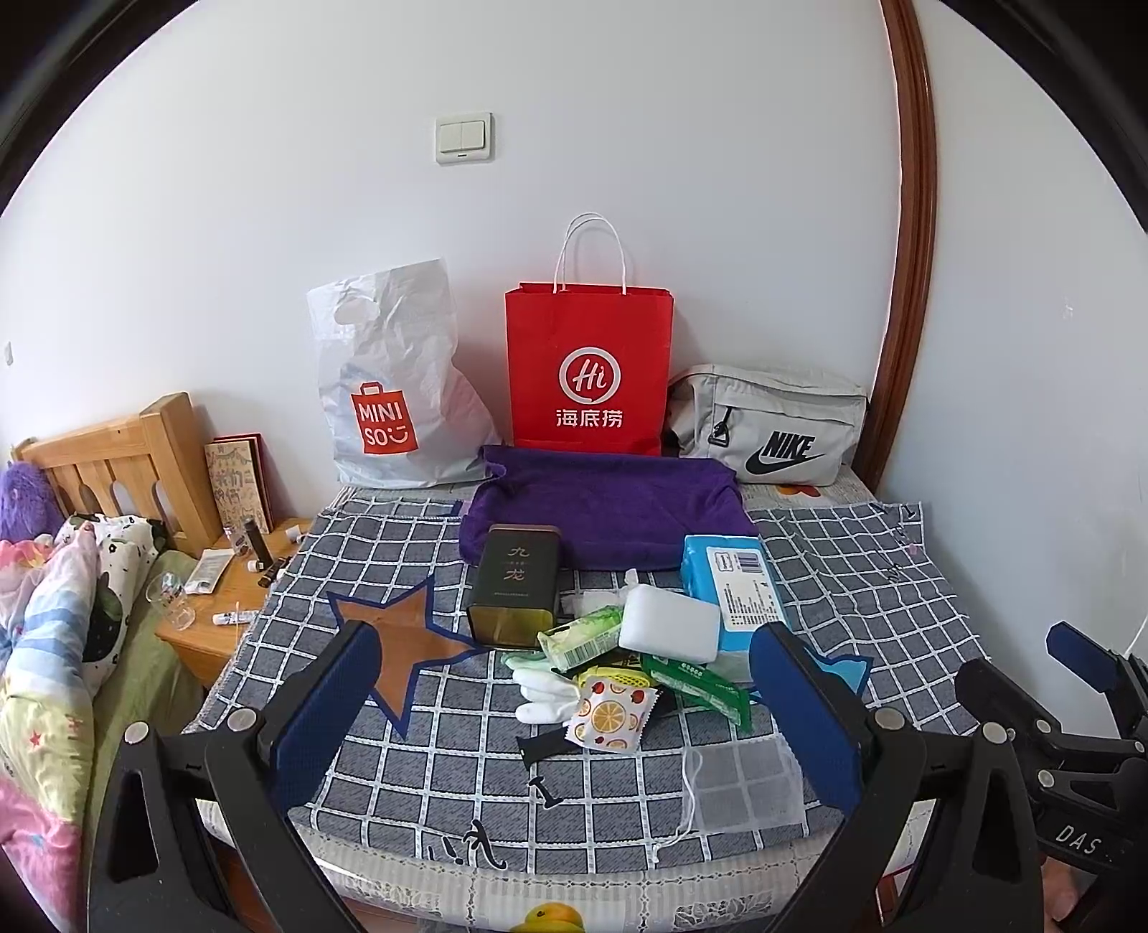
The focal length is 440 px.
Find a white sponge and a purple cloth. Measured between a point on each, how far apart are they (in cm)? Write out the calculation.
White sponge: pixel (664, 623), depth ≈ 33.6 cm
Purple cloth: pixel (623, 509), depth ≈ 59.8 cm
Difference across the image ≈ 8.4 cm
Depth difference = 59.8 − 33.6 = 26.2 cm
Total distance = √(difference across the image² + depth difference²) = √(8.4² + 26.2²) = 27.5 cm
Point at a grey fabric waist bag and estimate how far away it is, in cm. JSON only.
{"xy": [779, 425], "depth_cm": 62.1}
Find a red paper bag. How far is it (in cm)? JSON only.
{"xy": [587, 351], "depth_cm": 58.0}
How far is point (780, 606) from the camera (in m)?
0.38
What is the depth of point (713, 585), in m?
0.41
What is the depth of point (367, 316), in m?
0.46
